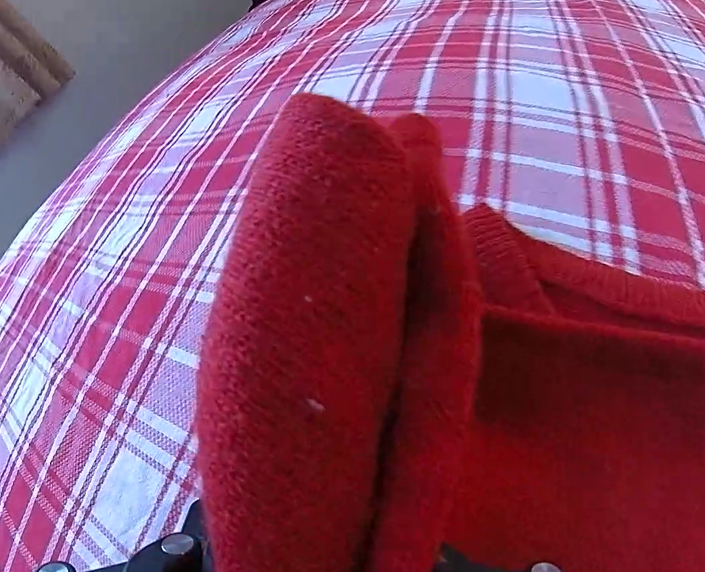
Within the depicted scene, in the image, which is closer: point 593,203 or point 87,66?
point 593,203

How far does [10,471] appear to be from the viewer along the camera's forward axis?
202 millimetres

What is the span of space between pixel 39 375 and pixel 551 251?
13.75 inches

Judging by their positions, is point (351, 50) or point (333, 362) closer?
point (333, 362)

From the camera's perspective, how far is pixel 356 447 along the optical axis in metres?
0.066

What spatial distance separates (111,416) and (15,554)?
125 mm

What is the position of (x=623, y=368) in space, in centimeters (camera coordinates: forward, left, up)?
(11.9, -9.4, -2.3)

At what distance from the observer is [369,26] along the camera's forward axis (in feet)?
1.393

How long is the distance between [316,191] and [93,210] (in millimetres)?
420

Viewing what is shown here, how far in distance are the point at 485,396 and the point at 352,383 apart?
0.078m

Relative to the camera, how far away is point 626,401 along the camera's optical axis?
115 mm

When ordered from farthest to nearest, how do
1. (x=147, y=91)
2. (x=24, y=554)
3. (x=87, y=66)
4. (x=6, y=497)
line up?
(x=147, y=91), (x=87, y=66), (x=6, y=497), (x=24, y=554)

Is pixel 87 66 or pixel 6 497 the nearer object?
pixel 6 497

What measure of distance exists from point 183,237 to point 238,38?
21.38 inches

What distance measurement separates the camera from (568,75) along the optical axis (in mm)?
247

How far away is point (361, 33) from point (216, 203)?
0.285m

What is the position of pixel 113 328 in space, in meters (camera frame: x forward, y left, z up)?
(0.249, 0.161, -0.025)

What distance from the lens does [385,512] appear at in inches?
2.62

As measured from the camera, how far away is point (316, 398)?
2.60 inches

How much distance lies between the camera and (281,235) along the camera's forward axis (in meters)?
0.071

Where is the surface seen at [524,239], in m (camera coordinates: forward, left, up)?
(0.168, -0.074, 0.022)

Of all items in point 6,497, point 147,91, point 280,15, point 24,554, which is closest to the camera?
point 24,554

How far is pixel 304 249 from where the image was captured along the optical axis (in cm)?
7.1
